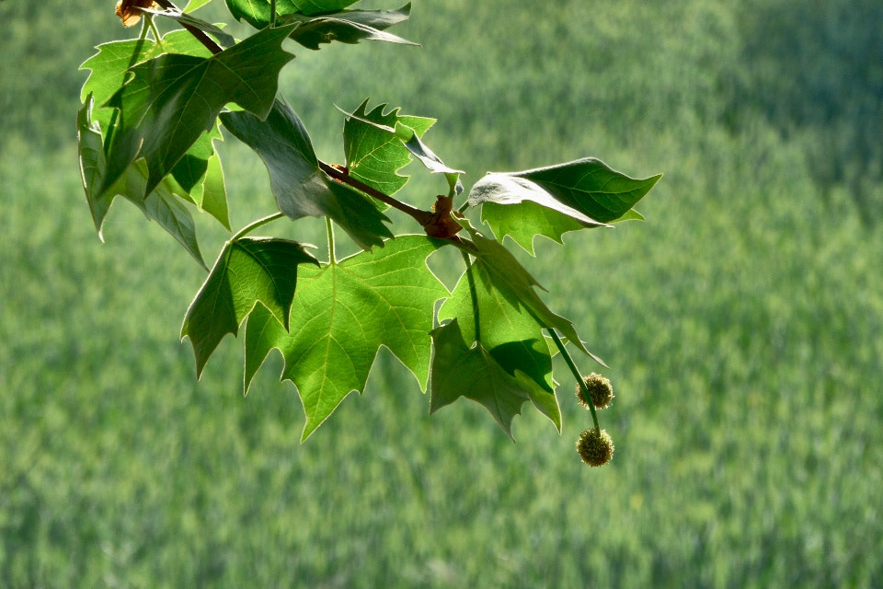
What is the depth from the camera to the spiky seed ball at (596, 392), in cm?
253.6
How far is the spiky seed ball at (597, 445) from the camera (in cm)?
253.1
